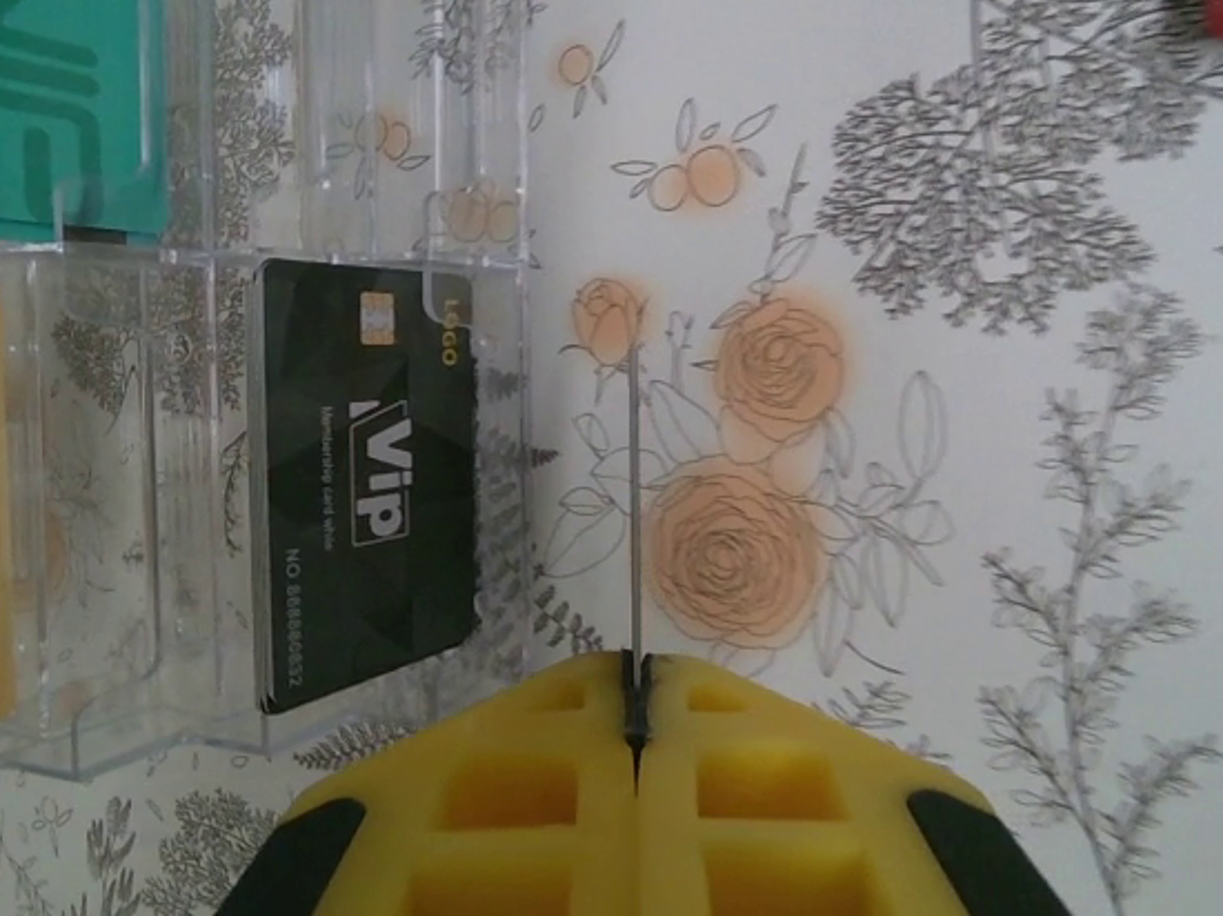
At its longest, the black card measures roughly 8.6 cm.
